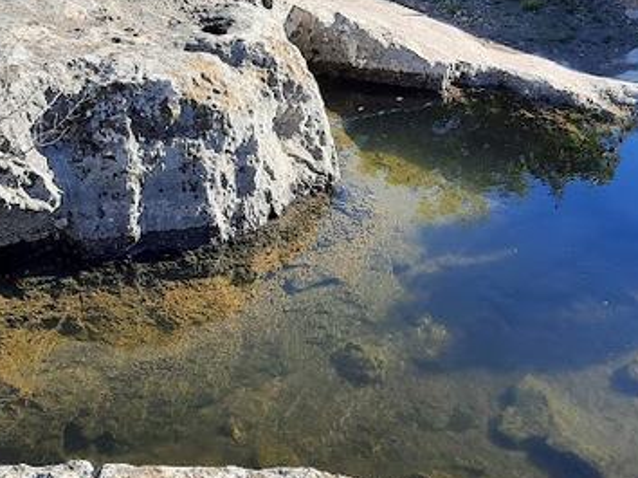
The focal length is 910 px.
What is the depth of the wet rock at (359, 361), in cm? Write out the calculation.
Endpoints: (332, 363), (388, 363)
True size ≈ 30.3 cm
Size in pixels = 388 − 332 = 56 px
Depth = focal length × true size ÷ size in pixels = 910 × 30.3 ÷ 56 = 492.4 cm
